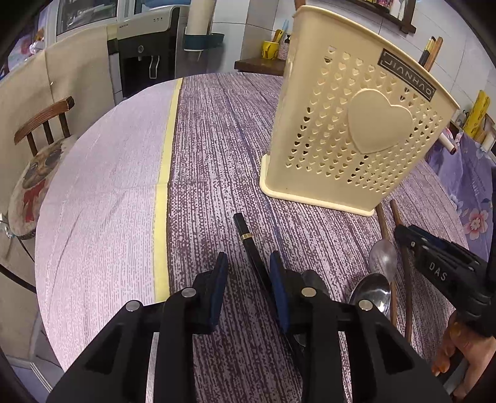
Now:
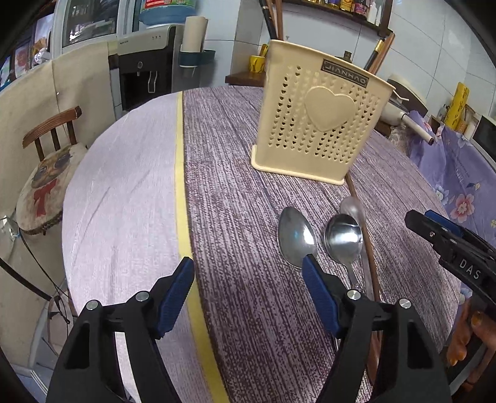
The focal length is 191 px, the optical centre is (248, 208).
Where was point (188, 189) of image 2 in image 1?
[171, 228]
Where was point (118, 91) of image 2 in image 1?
[118, 77]
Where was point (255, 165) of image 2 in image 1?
[265, 189]
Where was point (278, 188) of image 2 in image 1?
[294, 226]
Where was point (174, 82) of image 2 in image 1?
[177, 67]
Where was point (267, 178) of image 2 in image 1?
[281, 209]
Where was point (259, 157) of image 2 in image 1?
[271, 178]
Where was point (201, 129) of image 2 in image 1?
[197, 129]
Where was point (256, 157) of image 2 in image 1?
[268, 177]
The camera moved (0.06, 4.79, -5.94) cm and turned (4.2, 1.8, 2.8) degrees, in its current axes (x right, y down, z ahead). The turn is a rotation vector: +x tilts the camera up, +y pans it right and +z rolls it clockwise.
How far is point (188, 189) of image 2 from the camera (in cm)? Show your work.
In image 1: (171, 228)
Lens distortion: too large to triangulate
Estimated depth ≈ 19.3 cm
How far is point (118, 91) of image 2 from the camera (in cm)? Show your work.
In image 1: (118, 77)
Lens distortion: too large to triangulate
Estimated depth ≈ 63.1 cm
